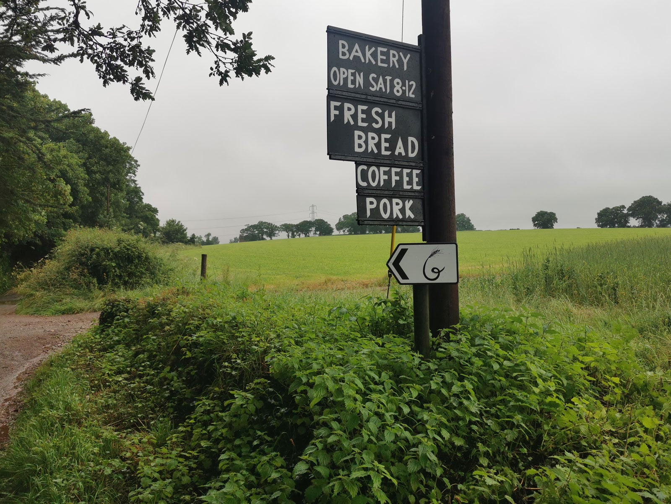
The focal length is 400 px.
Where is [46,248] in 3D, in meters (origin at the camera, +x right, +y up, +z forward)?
(-18.02, 0.25, 25.75)

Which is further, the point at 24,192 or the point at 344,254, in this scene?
the point at 344,254

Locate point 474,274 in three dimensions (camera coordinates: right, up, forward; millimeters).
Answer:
(5310, -836, 14992)

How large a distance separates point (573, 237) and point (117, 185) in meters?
45.2

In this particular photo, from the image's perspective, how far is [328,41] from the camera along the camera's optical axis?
3.72m

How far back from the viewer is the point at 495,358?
341 cm

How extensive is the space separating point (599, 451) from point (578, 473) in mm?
394

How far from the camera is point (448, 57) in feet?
13.3

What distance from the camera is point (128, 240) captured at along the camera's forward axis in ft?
56.8

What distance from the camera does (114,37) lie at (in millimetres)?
7252

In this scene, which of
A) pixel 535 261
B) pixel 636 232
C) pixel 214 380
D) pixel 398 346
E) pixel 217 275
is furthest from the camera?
pixel 636 232

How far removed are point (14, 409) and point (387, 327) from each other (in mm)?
5152

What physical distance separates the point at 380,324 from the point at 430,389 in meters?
1.57

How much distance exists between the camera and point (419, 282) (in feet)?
11.9

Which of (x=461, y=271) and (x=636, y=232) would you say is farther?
(x=636, y=232)

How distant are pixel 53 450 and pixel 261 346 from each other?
204 cm

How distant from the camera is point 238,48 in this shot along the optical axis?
6.35m

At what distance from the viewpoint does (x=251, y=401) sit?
3.66 metres

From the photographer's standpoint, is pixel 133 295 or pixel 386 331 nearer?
pixel 386 331

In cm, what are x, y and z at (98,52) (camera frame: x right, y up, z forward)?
(-422, 356, 730)

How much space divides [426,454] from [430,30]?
3901 mm

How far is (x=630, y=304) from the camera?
7798 mm

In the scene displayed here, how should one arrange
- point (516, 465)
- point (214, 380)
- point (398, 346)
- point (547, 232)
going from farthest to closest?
1. point (547, 232)
2. point (214, 380)
3. point (398, 346)
4. point (516, 465)
